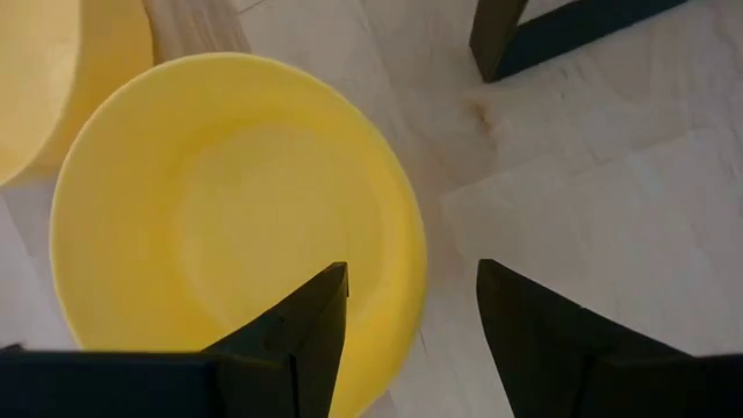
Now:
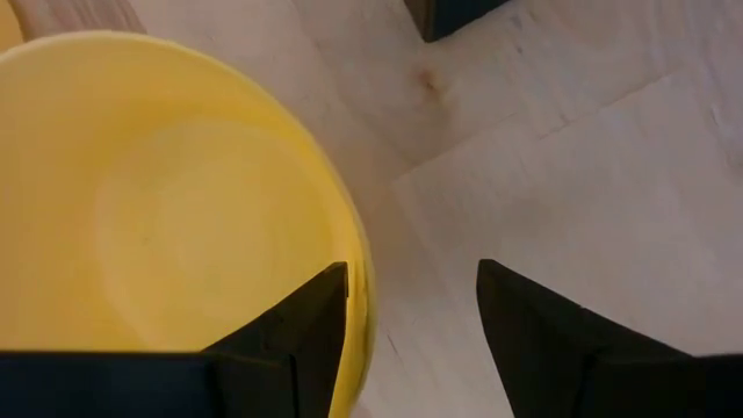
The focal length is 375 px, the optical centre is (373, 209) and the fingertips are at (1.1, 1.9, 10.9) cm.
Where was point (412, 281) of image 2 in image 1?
[448, 286]
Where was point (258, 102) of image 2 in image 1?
[337, 115]
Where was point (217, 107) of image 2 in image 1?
[303, 116]
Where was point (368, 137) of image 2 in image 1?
[424, 156]
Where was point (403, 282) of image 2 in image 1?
[439, 287]
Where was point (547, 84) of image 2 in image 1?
[584, 127]
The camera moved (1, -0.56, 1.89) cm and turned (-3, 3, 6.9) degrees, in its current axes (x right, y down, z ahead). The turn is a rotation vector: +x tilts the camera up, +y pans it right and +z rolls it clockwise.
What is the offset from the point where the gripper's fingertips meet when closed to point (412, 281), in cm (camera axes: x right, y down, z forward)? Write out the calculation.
Match in image 1: (448, 286)
Lens distortion: small
Corrected for the turn = (448, 286) rotated by (3, -3, -6.9) degrees = (435, 257)
Disparity in y = 257 - 281 = -24 px
Pixels from centre = 257 - 209 = 48 px
Depth = (focal length * move down - pixels from centre * move ahead) / disparity = (375 * (-0.56) - 48 * 1.89) / (-24) = (-210 - 90.72) / (-24) = -300.72 / (-24) = 12.5 cm
Right of the camera = (x - centre x) * depth / focal length = (412 - 373) * 12.5 / 375 = 1.3 cm
Down from the camera = (y - centre y) * depth / focal length = (281 - 209) * 12.5 / 375 = 2.4 cm
From the fingertips = (right, down, depth) - fingertips = (1.3, 2.4, 12.5) - (1.1, 1.9, 10.9) = (0.2, 0.5, 1.6) cm
If I closed now, would that point be between the fingertips? maybe
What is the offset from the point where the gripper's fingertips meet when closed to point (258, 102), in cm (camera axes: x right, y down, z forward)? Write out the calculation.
Match in image 1: (337, 115)
Lens distortion: small
Corrected for the turn = (337, 115) rotated by (3, -3, -6.9) degrees = (304, 99)
Disparity in x = 304 - 258 = 46 px
Pixels from centre = 304 - 373 = -69 px
Depth = (focal length * move right - pixels from centre * move ahead) / disparity = (375 * 1 - (-69) * 1.89) / 46 = (375 - (-130.41)) / 46 = 505.41 / 46 = 11.0 cm
Right of the camera = (x - centre x) * depth / focal length = (258 - 373) * 11.0 / 375 = -3.4 cm
Down from the camera = (y - centre y) * depth / focal length = (102 - 209) * 11.0 / 375 = -3.1 cm
From the fingertips = (right, down, depth) - fingertips = (-3.4, -3.1, 11.0) - (1.1, 1.9, 10.9) = (-4.5, -5.0, 0.1) cm
If I closed now, would that point be between the fingertips? no
